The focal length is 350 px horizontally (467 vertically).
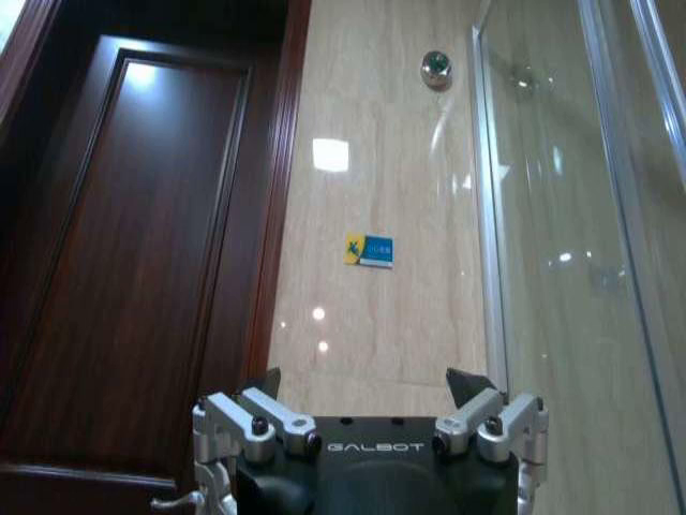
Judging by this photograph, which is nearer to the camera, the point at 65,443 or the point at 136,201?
the point at 65,443

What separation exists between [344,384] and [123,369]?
1.791 ft

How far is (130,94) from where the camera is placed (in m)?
1.08

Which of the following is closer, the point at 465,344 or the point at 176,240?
the point at 465,344

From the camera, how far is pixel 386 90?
100.9cm

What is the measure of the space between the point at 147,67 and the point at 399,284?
0.97 metres

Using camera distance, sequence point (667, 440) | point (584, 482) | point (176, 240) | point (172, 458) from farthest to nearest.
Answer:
point (176, 240) > point (172, 458) > point (584, 482) > point (667, 440)

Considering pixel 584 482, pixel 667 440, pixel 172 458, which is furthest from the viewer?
pixel 172 458

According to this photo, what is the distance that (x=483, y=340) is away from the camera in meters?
0.79

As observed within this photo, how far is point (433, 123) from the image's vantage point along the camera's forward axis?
983mm

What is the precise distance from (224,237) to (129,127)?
42.1 centimetres

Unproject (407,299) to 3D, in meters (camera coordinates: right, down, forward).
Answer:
(0.141, 0.070, 0.819)

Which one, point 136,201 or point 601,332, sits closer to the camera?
point 601,332

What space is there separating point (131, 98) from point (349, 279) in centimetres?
83.5

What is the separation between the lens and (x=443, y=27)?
1.10 meters

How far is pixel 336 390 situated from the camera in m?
0.75

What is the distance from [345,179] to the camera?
3.005ft

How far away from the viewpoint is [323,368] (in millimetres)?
762

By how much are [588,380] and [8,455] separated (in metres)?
1.17

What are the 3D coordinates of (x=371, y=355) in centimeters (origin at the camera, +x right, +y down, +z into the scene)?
(5.3, 16.0, 77.4)

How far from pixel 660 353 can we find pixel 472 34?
2.891 feet

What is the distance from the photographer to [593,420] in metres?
0.51

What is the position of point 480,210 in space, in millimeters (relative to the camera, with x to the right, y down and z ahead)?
(342, -94, 894)
